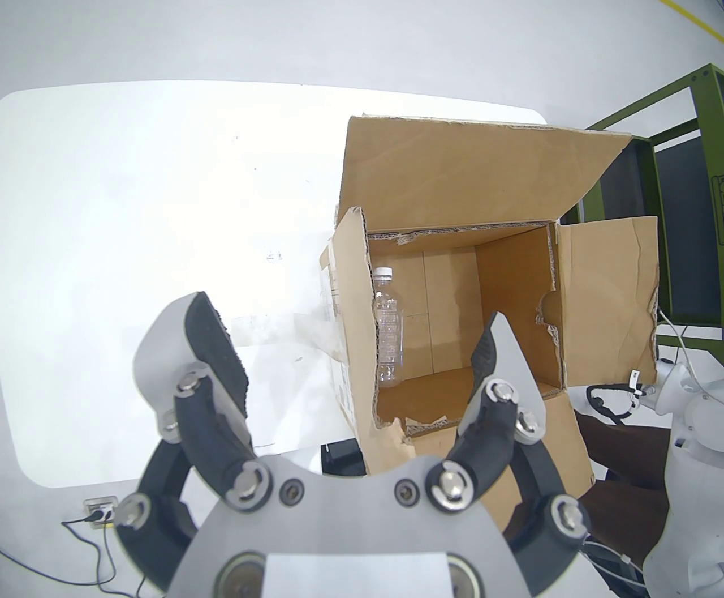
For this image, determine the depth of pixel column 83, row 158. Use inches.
14.0 in or so.
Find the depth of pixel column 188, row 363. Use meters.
Roughly 0.087 m.
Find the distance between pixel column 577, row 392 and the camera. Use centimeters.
Maybe 138.9 cm.
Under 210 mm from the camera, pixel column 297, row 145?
No.
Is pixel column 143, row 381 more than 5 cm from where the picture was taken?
Yes.
